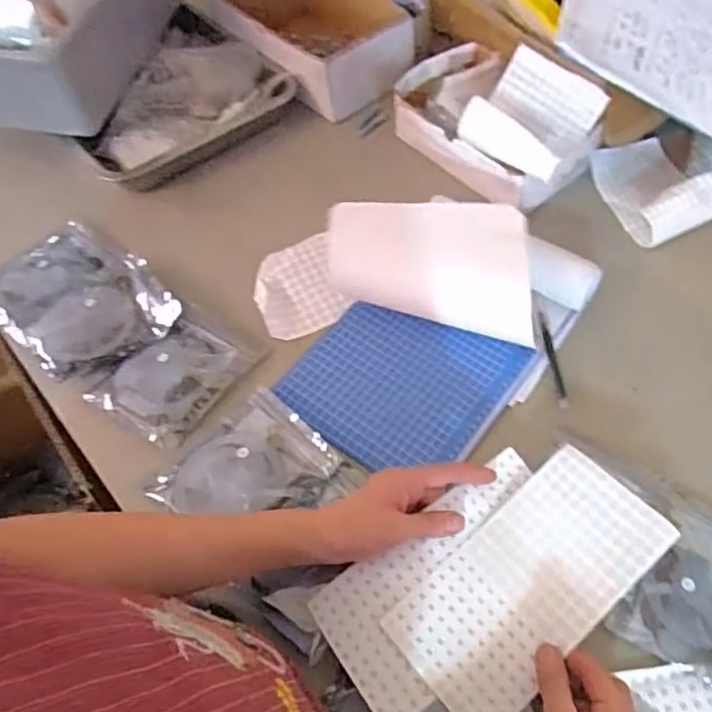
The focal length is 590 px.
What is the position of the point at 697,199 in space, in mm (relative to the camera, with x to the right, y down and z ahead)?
(411, -188, 663)

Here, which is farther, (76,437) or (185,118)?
(185,118)

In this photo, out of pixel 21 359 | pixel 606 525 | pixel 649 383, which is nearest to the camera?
pixel 606 525

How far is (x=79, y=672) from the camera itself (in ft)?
0.798

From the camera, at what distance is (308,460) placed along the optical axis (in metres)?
0.572

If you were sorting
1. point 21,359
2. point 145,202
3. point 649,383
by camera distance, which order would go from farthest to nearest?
1. point 145,202
2. point 21,359
3. point 649,383

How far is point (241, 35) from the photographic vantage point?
89.6 centimetres

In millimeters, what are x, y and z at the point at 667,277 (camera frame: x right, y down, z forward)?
(357, -90, 629)

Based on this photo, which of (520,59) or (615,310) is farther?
(520,59)

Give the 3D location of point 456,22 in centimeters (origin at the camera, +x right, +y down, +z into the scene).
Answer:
(15.6, -49.1, 89.5)

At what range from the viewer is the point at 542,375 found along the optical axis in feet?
1.962

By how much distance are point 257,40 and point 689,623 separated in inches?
34.89

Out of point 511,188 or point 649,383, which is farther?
point 511,188

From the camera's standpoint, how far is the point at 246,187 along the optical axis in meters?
0.807

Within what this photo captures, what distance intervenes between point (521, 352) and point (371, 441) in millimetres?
186

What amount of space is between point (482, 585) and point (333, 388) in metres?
0.256

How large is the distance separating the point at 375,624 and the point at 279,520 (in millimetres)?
115

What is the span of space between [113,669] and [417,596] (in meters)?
0.274

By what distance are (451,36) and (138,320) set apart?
0.630 m

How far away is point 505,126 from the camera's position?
2.144 feet

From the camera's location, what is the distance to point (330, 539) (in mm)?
474

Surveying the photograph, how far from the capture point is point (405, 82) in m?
0.818

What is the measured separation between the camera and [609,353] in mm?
604
